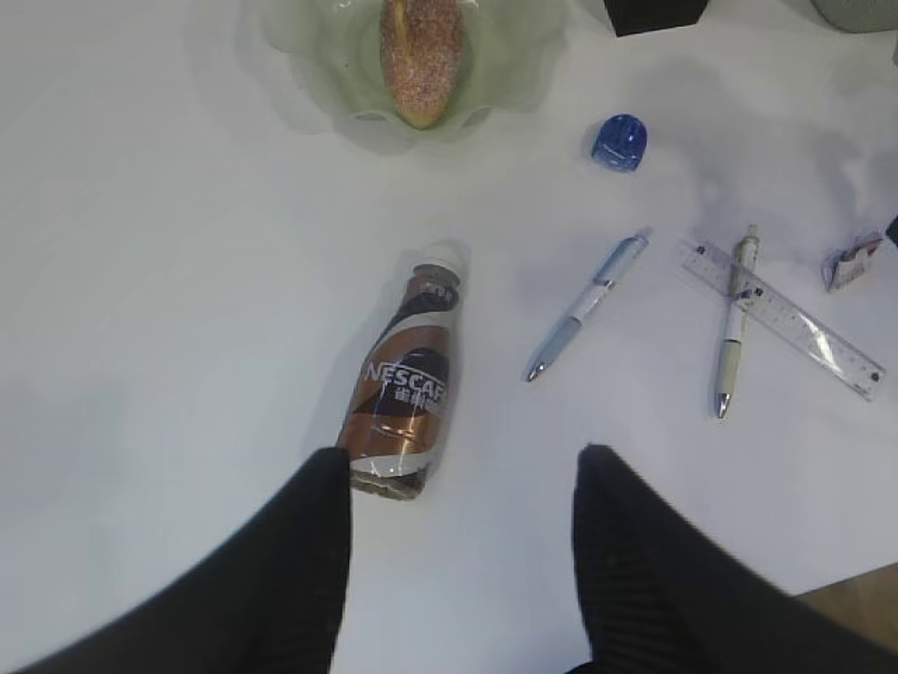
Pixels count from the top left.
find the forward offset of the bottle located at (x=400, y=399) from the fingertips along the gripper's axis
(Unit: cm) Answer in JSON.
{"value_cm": 25.8}
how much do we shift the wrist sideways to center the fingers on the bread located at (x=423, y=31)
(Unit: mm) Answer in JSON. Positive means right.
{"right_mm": -24}
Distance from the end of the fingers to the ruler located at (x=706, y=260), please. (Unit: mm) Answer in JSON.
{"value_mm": 431}
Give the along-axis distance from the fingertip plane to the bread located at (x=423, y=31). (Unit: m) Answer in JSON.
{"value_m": 0.419}
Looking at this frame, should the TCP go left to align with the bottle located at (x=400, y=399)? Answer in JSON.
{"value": true}
